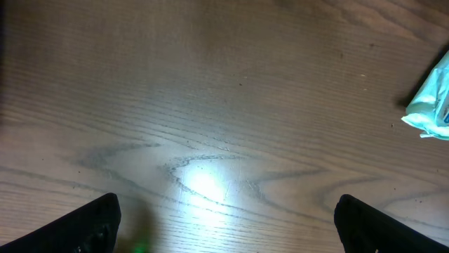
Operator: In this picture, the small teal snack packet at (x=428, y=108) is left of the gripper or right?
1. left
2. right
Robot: 2
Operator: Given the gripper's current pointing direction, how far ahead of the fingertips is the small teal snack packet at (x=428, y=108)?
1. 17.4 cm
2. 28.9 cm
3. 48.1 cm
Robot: 1
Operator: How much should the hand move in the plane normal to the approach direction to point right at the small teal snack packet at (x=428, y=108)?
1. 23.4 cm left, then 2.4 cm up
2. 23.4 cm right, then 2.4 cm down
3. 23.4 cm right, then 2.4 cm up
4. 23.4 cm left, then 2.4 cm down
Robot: 2
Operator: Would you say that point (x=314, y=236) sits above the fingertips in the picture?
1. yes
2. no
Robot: 2
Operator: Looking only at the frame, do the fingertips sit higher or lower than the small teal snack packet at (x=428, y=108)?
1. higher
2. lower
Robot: 2
